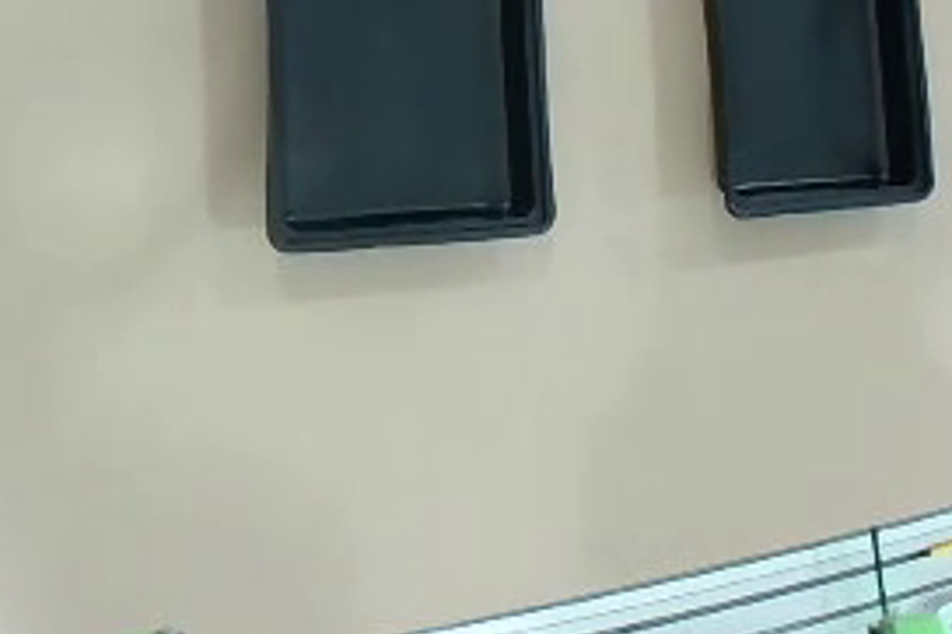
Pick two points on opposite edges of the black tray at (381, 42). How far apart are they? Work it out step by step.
Actual size ~ 13.0 cm
Endpoints: (272, 46), (542, 37)
Apparent size = sqrt((542 - 272)**2 + (46 - 37)**2) = 270 px
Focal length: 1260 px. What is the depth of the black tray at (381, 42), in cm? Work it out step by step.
Distance from the camera = focal length * actual size / apparent size = 1260 * 13.0 / 270 = 60.7 cm
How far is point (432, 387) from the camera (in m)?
0.62
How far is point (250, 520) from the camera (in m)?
0.59
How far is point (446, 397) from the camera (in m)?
0.62
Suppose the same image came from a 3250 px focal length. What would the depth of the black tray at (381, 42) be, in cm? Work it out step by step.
Distance from the camera = focal length * actual size / apparent size = 3250 * 13.0 / 270 = 156.5 cm
